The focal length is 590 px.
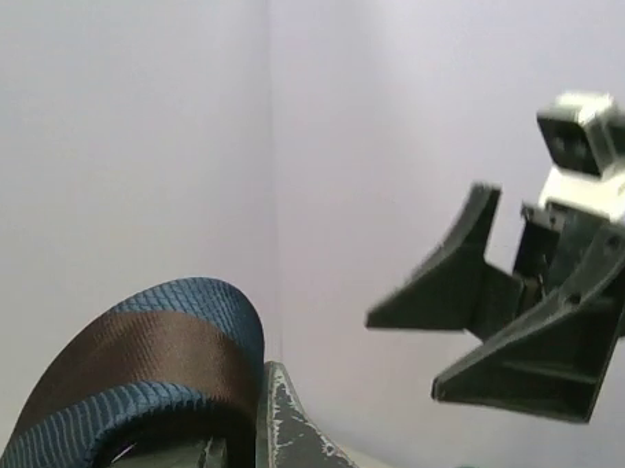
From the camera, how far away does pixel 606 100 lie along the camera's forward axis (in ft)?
1.071

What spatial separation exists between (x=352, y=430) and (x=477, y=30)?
70.2 centimetres

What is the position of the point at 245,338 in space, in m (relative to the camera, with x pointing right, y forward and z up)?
(-0.014, 0.118, -0.021)

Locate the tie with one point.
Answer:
(146, 365)

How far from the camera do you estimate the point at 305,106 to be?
0.934 meters

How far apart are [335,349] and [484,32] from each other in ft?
1.845

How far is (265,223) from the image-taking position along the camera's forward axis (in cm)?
100.4

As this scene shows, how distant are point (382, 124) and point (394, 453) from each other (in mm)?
572

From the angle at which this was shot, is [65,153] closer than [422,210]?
Yes

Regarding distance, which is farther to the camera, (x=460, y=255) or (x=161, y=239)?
(x=161, y=239)

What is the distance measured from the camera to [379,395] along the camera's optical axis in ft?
3.345

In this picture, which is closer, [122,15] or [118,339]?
[118,339]

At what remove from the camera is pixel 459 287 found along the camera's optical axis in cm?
39.0

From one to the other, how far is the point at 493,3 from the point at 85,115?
503 millimetres

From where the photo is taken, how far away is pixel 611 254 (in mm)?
291

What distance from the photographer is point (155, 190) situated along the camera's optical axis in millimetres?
775

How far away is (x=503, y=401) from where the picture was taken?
11.98 inches

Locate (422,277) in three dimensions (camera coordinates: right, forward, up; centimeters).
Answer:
(7.0, 38.3, -2.9)
